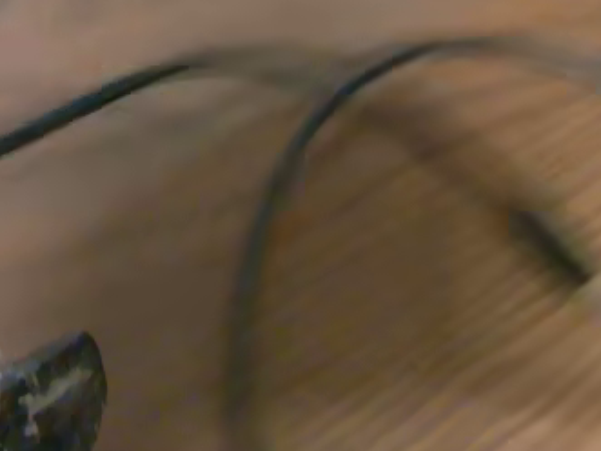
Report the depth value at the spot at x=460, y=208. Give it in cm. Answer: That's 18.0 cm.
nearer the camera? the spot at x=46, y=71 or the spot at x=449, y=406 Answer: The spot at x=449, y=406 is nearer.
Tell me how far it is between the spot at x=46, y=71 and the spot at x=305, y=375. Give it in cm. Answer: Close to 12.1 cm.
